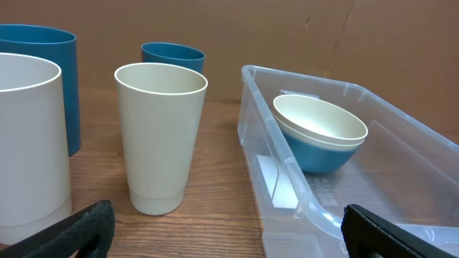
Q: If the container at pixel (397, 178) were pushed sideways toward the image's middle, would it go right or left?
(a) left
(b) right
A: a
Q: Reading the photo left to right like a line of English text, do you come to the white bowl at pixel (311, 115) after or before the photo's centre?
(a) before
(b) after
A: b
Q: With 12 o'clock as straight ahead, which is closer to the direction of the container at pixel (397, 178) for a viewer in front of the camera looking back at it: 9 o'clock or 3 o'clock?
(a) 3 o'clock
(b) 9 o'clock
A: b
